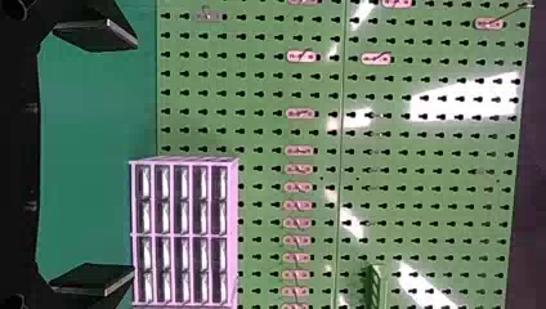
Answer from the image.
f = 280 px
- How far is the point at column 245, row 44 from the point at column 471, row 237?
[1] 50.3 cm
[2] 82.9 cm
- 2
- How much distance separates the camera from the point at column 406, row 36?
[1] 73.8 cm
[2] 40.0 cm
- 1
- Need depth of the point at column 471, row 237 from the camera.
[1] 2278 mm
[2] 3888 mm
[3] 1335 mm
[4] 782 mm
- 4
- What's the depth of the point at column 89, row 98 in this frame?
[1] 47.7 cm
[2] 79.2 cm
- 1
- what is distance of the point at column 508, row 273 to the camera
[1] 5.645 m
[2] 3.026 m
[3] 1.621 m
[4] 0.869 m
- 4
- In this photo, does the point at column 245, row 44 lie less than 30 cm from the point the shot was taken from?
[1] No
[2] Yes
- 1
